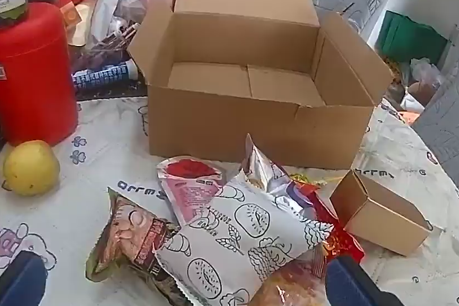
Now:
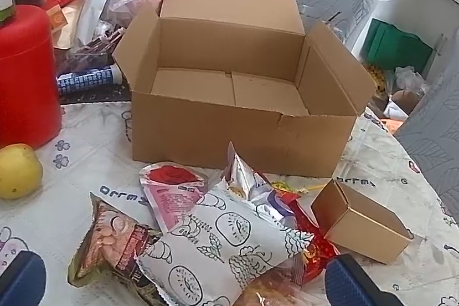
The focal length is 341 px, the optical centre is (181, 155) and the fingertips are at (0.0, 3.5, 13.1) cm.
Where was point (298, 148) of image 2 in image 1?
[315, 140]
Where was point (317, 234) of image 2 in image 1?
[336, 225]
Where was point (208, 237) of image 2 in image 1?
[227, 229]
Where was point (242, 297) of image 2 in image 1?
[262, 290]
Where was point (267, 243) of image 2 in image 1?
[286, 234]
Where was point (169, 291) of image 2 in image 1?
[188, 284]
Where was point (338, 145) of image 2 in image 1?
[355, 136]
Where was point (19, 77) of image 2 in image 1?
[33, 74]
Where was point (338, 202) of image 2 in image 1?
[357, 193]
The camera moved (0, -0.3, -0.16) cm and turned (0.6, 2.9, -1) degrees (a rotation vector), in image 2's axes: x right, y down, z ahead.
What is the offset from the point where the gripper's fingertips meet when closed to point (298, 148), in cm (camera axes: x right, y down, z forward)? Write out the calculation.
In image 1: (315, 140)
Lens distortion: small
Corrected for the turn = (315, 140) rotated by (-0.6, -2.9, 1) degrees = (296, 146)
Shift in x = 296 − 298 = -2 px, too small to triangulate
Depth ≈ 34.1 cm
Right of the camera ≈ 12.1 cm
Down from the camera ≈ -0.7 cm
Offset = (right, down, depth) − fingertips = (12.1, -0.7, 34.1) − (0.0, 3.5, 13.1) = (12.1, -4.2, 21.0) cm
Is that point where the fingertips would close? no
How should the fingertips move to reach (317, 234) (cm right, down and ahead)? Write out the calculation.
In image 1: (336, 225)
Lens distortion: too large to triangulate
Depth ≈ 27.2 cm
Right of the camera ≈ 11.7 cm
Down from the camera ≈ 6.8 cm
Offset = (right, down, depth) − fingertips = (11.7, 6.8, 27.2) − (0.0, 3.5, 13.1) = (11.7, 3.3, 14.1) cm
Is that point where the fingertips would close? no
